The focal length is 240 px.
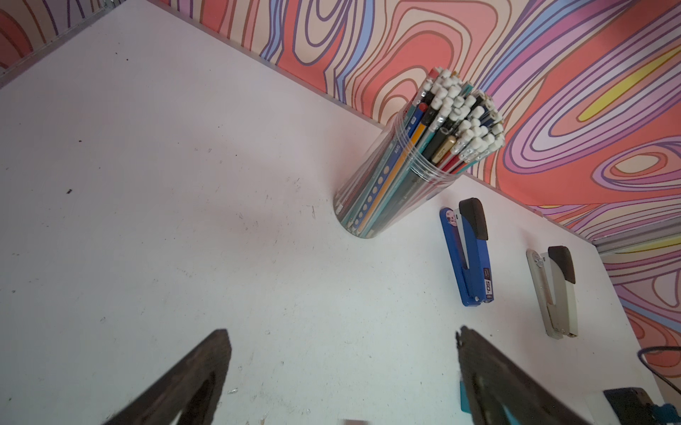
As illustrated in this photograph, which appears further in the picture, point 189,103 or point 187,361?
point 189,103

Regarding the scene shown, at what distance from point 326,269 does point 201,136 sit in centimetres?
20.5

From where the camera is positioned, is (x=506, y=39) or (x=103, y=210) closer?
(x=103, y=210)

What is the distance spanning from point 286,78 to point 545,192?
0.616m

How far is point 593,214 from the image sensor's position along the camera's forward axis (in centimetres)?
59.3

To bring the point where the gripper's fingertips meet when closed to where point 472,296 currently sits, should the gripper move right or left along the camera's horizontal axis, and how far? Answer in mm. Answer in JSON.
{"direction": "right", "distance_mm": 188}

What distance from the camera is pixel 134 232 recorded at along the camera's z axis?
21.1 centimetres

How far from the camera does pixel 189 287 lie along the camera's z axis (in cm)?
21.3

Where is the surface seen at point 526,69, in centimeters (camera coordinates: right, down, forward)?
(28.8, -20.4, 37.1)

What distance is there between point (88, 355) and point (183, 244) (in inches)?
3.61

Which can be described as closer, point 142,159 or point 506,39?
point 142,159

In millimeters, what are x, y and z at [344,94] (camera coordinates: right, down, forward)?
(4, -196, 434)

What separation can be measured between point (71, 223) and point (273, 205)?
0.166 m

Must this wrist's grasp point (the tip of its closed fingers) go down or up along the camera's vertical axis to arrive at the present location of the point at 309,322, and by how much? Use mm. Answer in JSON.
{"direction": "down", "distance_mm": 59}

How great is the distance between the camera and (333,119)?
39.0 centimetres

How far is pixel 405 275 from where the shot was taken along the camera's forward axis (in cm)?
32.4

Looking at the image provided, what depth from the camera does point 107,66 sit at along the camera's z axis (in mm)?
263

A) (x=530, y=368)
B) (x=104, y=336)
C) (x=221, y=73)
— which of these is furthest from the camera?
(x=530, y=368)

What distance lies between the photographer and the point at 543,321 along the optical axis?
413 millimetres

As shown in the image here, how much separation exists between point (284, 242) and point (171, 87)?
22.4 centimetres

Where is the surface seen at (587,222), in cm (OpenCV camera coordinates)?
(63.9, 3.3, 61.9)

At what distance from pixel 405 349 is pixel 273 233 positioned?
7.85 inches

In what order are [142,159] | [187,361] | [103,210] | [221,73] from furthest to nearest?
[221,73], [142,159], [103,210], [187,361]

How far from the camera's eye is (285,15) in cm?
35.2

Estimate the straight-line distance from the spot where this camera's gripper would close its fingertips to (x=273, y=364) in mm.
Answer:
158

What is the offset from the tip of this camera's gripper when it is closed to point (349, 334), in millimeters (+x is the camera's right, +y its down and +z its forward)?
(9, 76, 162)

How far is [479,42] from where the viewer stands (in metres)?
0.352
